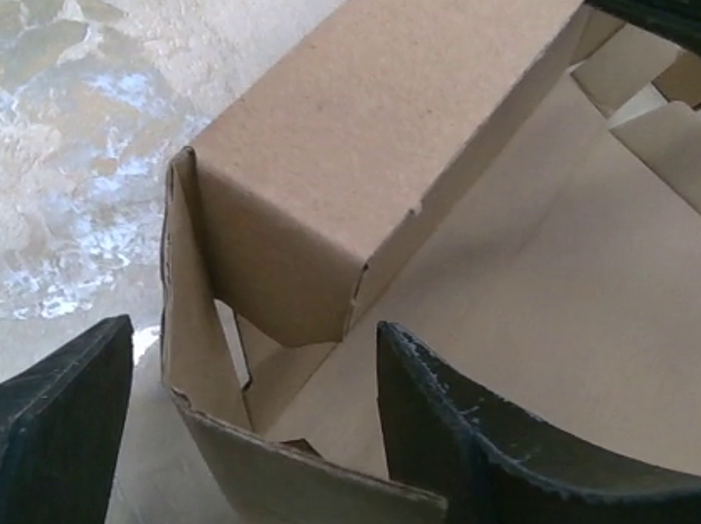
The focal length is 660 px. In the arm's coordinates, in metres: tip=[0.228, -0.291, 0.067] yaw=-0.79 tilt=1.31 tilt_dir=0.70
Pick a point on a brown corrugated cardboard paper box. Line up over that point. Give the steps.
Brown corrugated cardboard paper box: pixel (426, 175)
Where the gripper would land: (253, 340)
Offset right in the image: about 0.006 m
Offset up in the image: about 0.004 m
Image right, in the arm's axes = (cos(yaw), sin(yaw)) = (cos(-0.79), sin(-0.79)) = (0.704, -0.710)
Image up, in the arm's axes = (-sin(yaw), cos(yaw)) = (0.710, 0.704)
Move = offset right * image right + offset up * image up = 0.006 * (0.704, -0.710) + 0.004 * (0.710, 0.704) = (0.007, -0.001) m
Goal = tip + move = (0.228, -0.291) + (0.007, -0.001) = (0.235, -0.292) m
Distance to move = sqrt(0.007^2 + (-0.001)^2) = 0.007 m
Lined up already (within 0.02 m)? 0.007 < 0.02, so yes
